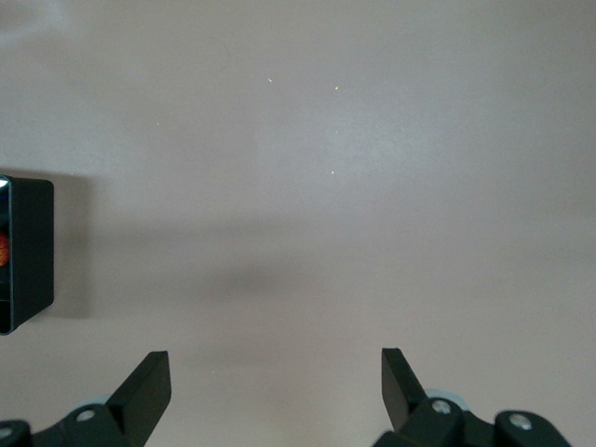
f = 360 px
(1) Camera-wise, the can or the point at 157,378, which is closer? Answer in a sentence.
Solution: This image doesn't seem to have a can in it.
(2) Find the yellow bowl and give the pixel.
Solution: I can't tell, because I don't see any yellow bowl.
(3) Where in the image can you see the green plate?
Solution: The camera can't see the green plate from here.
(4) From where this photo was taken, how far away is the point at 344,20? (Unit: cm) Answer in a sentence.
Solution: Its depth is about 56.8 centimetres.
